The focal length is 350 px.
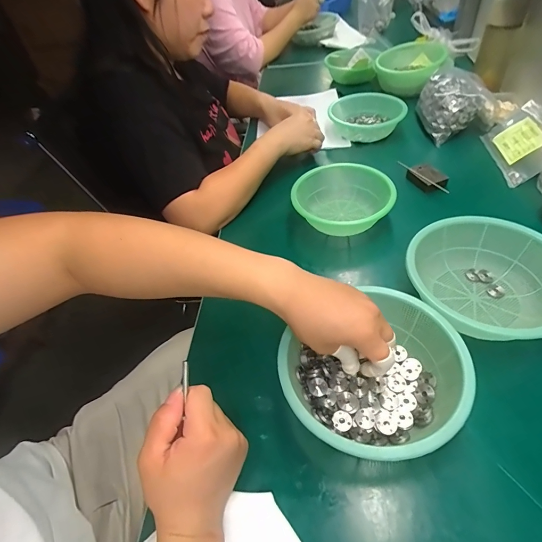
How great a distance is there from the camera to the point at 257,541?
312mm

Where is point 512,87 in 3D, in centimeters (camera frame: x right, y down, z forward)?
(56.1, -42.8, 80.9)

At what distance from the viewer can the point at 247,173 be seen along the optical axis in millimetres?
645

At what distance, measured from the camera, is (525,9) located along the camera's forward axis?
0.706 m

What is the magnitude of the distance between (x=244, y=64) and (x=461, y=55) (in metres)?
0.680

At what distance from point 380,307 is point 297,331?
0.136 metres

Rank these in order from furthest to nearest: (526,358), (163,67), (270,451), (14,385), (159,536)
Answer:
(163,67)
(14,385)
(526,358)
(270,451)
(159,536)

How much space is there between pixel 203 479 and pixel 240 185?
0.475 meters

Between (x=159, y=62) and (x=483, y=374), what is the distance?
0.755 m

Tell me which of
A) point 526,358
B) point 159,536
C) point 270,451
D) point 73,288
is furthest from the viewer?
point 526,358

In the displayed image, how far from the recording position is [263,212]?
0.659m

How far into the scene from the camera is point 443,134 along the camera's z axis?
2.372 feet

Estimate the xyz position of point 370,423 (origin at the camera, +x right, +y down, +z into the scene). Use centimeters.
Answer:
(10.4, 15.9, 36.4)

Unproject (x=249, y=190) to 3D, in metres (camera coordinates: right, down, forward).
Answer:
(-0.039, -0.150, 0.646)

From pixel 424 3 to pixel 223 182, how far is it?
4.362 ft

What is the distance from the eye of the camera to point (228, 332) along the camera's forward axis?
18.41 inches

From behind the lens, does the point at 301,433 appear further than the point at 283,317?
Yes

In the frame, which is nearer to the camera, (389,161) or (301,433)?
(301,433)

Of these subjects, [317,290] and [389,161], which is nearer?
[317,290]

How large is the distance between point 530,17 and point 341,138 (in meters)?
0.439

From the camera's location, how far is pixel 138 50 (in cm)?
63.8

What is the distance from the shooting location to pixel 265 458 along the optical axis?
360 mm

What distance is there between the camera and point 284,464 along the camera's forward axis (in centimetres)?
35.4
